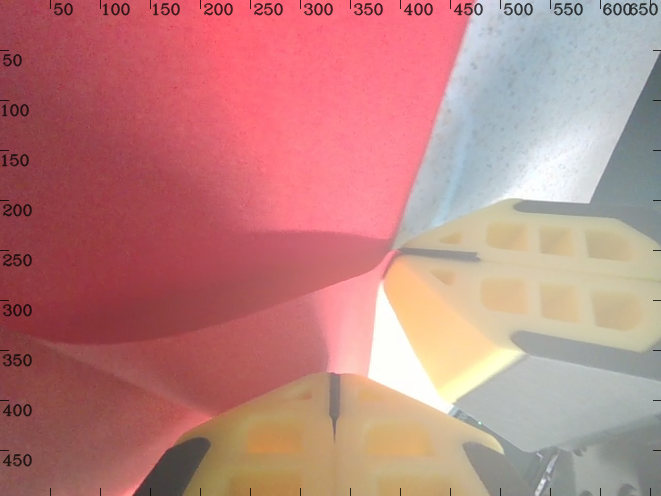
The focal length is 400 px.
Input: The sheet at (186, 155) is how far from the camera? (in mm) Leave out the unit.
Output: 56
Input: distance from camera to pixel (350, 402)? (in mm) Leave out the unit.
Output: 75
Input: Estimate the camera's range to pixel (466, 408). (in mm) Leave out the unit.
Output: 107
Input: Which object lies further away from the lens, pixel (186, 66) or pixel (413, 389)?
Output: pixel (413, 389)
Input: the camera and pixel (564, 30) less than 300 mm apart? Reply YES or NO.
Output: YES
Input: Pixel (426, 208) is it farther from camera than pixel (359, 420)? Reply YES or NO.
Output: YES
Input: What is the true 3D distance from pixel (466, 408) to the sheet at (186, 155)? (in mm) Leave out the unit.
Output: 95
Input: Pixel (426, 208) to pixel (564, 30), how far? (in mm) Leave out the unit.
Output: 101
